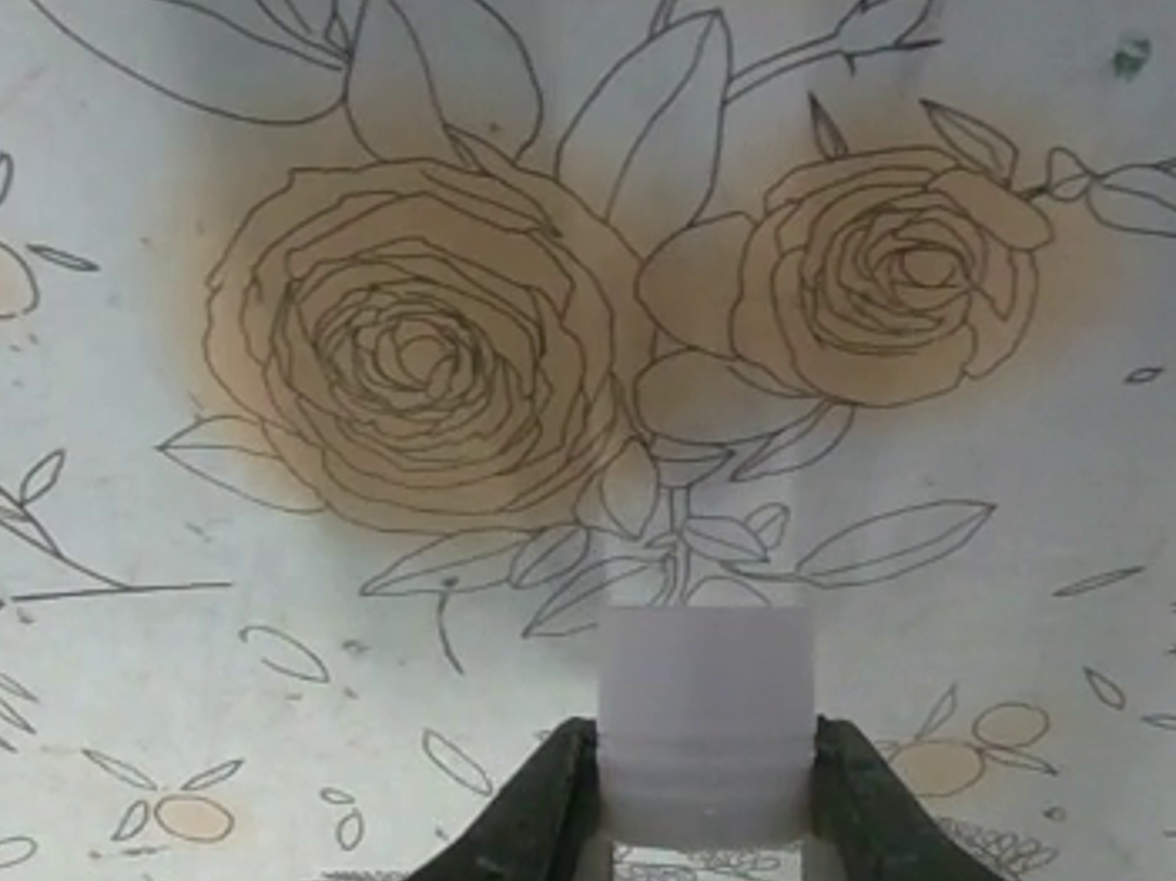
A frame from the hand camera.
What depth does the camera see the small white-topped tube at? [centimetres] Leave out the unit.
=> 13.2
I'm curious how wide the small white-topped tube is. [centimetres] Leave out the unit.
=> 1.9
